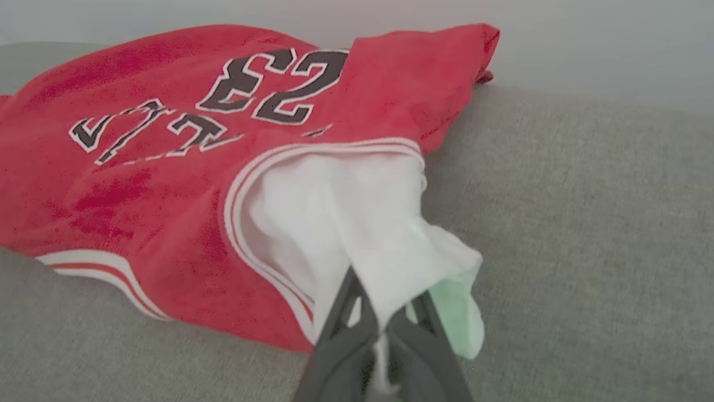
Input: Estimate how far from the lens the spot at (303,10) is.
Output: ~431 mm
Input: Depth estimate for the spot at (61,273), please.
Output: ~257 mm
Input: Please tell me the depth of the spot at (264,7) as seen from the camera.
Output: ~446 mm
